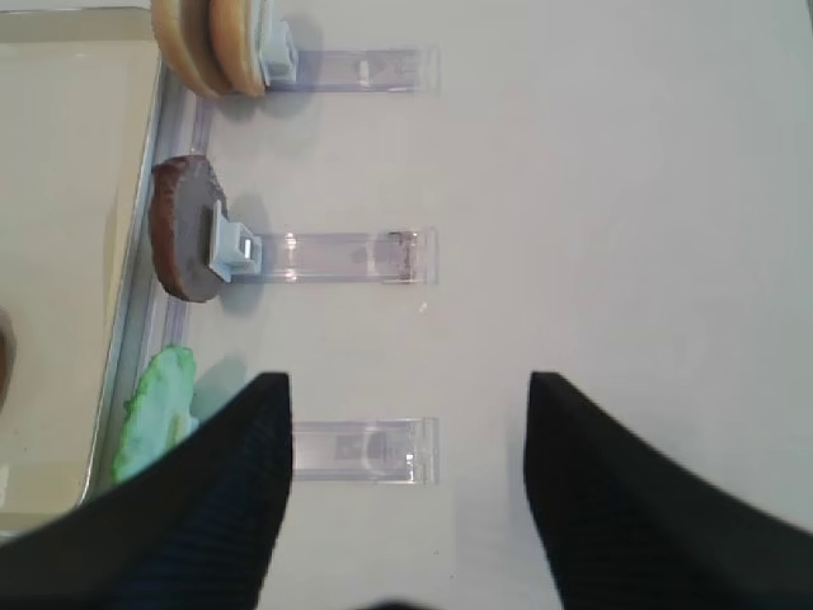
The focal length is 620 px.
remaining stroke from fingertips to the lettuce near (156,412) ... 17 cm
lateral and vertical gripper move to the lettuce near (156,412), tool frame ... left 13 cm and down 11 cm
